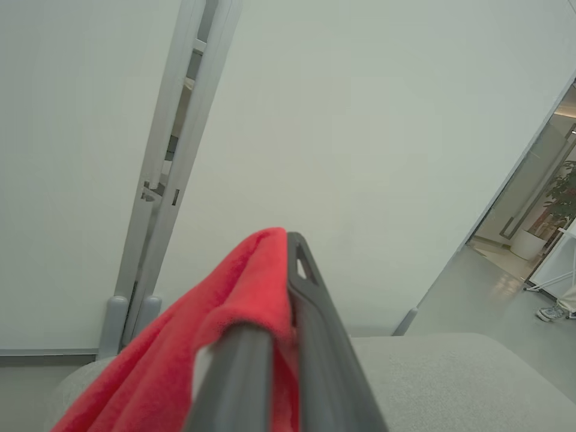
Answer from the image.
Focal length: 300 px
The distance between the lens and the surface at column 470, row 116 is 0.774m.
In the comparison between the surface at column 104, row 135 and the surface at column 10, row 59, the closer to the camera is the surface at column 10, row 59.
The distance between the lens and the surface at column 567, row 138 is 3.552m.
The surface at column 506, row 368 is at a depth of 0.750m.
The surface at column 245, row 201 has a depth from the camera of 0.649m.
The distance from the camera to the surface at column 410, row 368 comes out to 0.607m.
